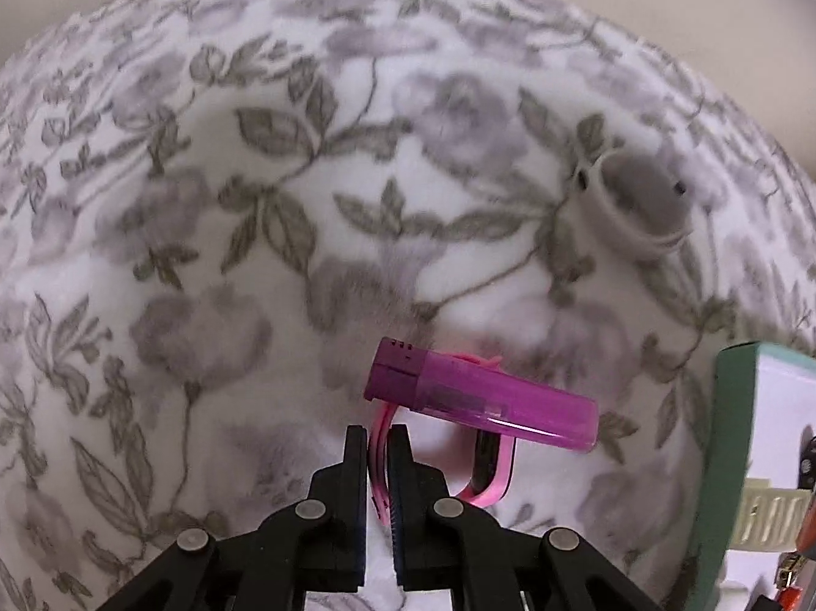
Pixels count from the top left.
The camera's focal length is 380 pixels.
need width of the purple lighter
1.9 cm
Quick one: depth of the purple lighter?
11.0 cm
